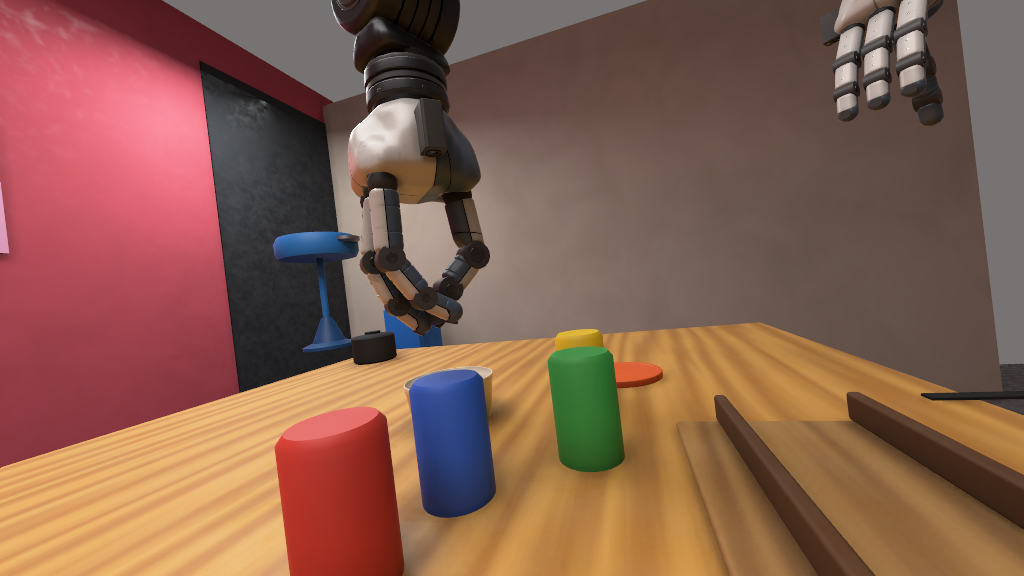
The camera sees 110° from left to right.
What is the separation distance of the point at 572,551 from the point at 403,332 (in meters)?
2.261

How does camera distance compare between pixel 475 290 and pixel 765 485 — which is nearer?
pixel 765 485

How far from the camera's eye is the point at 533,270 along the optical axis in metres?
2.587

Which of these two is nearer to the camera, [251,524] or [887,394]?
[251,524]

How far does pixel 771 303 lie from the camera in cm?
216.9

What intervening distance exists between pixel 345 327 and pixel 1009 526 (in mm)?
3282

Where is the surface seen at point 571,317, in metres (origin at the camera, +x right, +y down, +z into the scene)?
(0.413, 0.205, 2.521)

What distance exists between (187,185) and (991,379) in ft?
14.564

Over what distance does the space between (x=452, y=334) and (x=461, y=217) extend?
2582mm

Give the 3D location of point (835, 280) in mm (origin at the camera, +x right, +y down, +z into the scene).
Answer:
(1847, -43, 2074)

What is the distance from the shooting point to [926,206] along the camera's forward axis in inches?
76.57

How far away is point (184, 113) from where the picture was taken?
6.734 ft

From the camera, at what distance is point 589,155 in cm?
244.5

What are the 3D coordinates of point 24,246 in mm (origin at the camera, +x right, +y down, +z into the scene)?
(-1941, -165, 1446)

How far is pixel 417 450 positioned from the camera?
10.34 inches

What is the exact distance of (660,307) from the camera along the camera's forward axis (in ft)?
7.711

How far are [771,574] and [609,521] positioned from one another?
8.5 cm

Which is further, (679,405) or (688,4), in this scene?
(688,4)

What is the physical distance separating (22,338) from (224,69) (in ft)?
5.953

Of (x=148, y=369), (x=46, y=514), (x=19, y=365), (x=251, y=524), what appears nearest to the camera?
(x=251, y=524)

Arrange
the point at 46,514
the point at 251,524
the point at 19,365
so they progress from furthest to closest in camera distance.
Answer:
the point at 19,365 > the point at 46,514 > the point at 251,524

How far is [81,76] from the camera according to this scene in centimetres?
166.2

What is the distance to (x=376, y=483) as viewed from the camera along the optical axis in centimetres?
19.0
